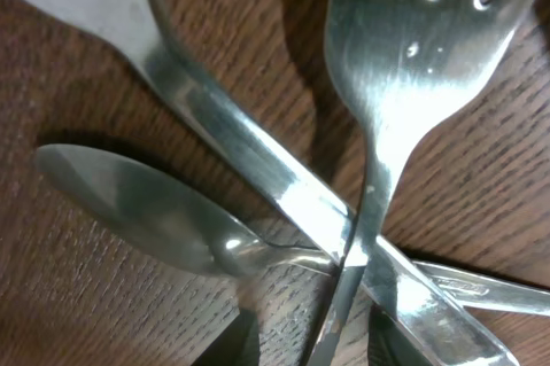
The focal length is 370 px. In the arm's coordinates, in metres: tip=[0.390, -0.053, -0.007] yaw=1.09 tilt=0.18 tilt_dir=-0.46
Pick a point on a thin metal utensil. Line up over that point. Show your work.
Thin metal utensil: at (155, 212)
Spot straight below the gripper: (308, 323)
Gap right in the image ≈ -0.031 m
Gap up in the image ≈ 0.037 m
Image right, in the arm's axes = (cos(yaw), sin(yaw)) = (cos(1.09), sin(1.09)) = (0.462, 0.887)
Image up, in the arm's axes = (-sin(yaw), cos(yaw)) = (-0.887, 0.462)
Move = gap right × image right + gap up × image up = -0.031 × (0.462, 0.887) + 0.037 × (-0.887, 0.462) = (-0.047, -0.010) m
New position = tip + move = (0.390, -0.053) + (-0.047, -0.010) = (0.343, -0.063) m
Distance to move = √((-0.047)² + (-0.010)²) = 0.048 m
Lined up already (within 0.02 m)? 0.048 ≥ 0.02, so no
